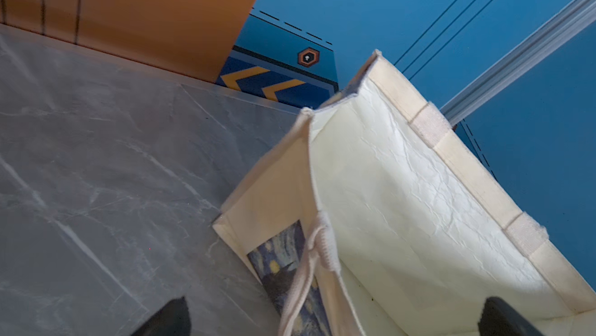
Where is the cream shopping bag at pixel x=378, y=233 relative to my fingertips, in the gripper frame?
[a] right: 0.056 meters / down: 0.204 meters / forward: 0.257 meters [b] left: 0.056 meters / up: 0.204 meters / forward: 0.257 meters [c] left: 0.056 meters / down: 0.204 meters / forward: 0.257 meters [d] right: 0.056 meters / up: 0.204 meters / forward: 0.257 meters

[a]

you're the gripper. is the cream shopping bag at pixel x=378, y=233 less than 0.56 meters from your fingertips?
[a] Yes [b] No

[a]

